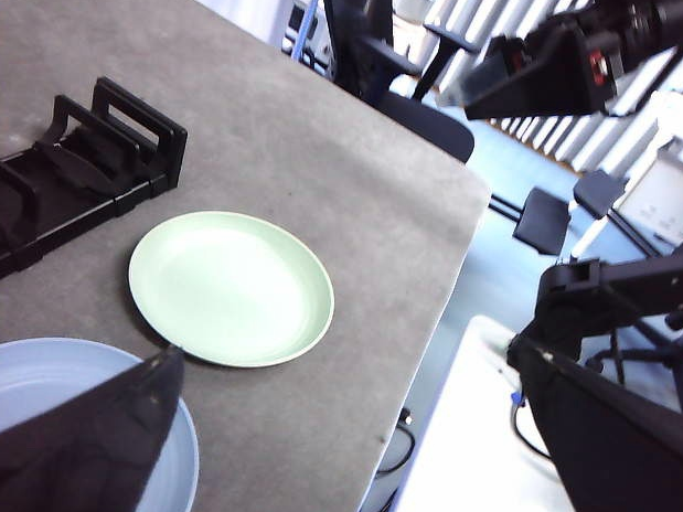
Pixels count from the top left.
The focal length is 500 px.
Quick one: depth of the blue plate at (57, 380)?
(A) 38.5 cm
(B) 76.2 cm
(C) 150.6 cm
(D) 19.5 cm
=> A
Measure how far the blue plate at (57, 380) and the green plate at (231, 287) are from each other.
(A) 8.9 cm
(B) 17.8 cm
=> B
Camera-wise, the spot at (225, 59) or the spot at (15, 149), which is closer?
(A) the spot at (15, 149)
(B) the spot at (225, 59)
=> A
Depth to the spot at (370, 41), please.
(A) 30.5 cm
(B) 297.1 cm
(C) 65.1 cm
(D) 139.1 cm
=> D
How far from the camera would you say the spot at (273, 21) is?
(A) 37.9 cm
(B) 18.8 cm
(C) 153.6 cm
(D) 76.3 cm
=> C
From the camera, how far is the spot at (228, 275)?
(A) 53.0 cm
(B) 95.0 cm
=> A
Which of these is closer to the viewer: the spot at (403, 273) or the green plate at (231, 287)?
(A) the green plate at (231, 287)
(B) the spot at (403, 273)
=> A
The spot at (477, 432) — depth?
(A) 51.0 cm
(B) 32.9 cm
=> A
